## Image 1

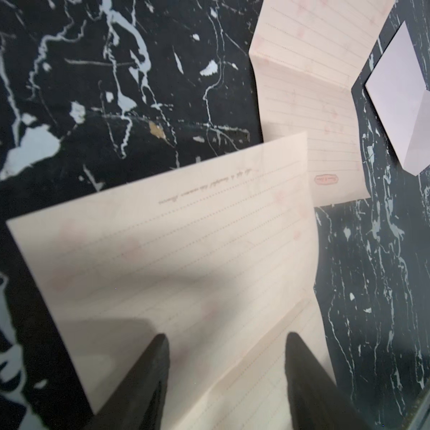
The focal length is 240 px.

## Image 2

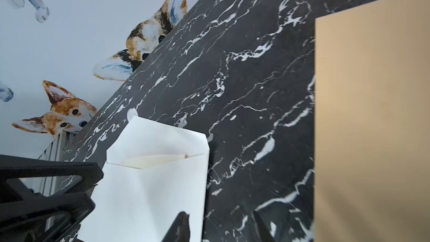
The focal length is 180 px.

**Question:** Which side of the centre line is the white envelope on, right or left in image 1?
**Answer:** right

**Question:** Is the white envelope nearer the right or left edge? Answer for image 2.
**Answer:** left

